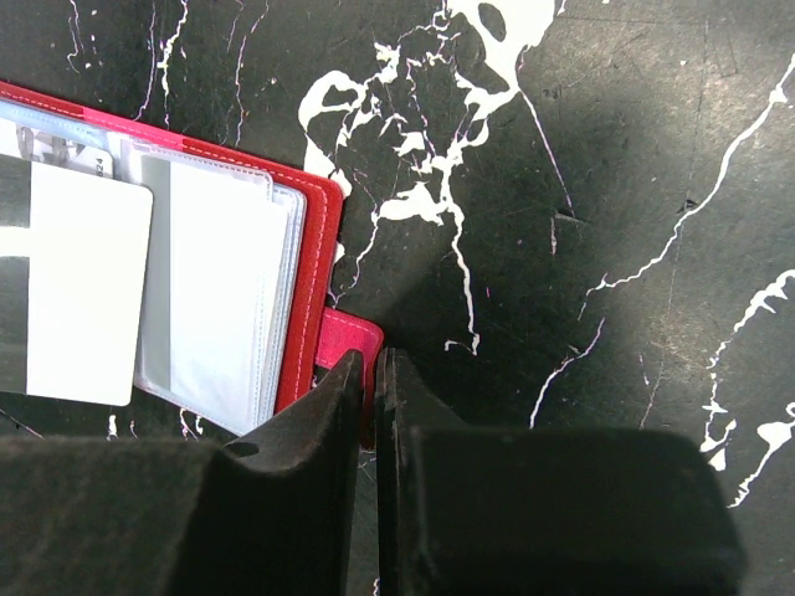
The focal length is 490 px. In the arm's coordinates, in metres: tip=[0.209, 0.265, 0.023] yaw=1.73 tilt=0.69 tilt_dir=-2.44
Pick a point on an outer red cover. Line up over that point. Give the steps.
Outer red cover: at (324, 195)
Going straight down, the gripper lands at: (377, 352)
Error right in the picture ≈ -0.017 m
Error up in the picture ≈ 0.047 m
Picture right, in the arm's axes = (cos(yaw), sin(yaw)) = (cos(1.73), sin(1.73)) = (-0.159, 0.987)
Picture up, in the arm's axes = (-sin(yaw), cos(yaw)) = (-0.987, -0.159)
Move = error right × picture right + error up × picture up = -0.017 × (-0.159, 0.987) + 0.047 × (-0.987, -0.159) = (-0.044, -0.024) m
New position = tip + move = (0.209, 0.265) + (-0.044, -0.024) = (0.165, 0.241) m
Length of the move = √((-0.044)² + (-0.024)²) = 0.050 m
Lined up to begin with (within 0.02 m)? 0.050 ≥ 0.02, so no
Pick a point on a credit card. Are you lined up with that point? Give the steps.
Credit card: at (29, 143)
Going straight down, the gripper lands at: (377, 352)
Error right in the picture ≈ -0.130 m
Error up in the picture ≈ 0.062 m
Picture right, in the arm's axes = (cos(yaw), sin(yaw)) = (cos(1.73), sin(1.73)) = (-0.159, 0.987)
Picture up, in the arm's axes = (-sin(yaw), cos(yaw)) = (-0.987, -0.159)
Move = error right × picture right + error up × picture up = -0.130 × (-0.159, 0.987) + 0.062 × (-0.987, -0.159) = (-0.041, -0.138) m
New position = tip + move = (0.209, 0.265) + (-0.041, -0.138) = (0.168, 0.127) m
Length of the move = √((-0.041)² + (-0.138)²) = 0.144 m
Lined up (within 0.02 m)? 0.144 ≥ 0.02, so no
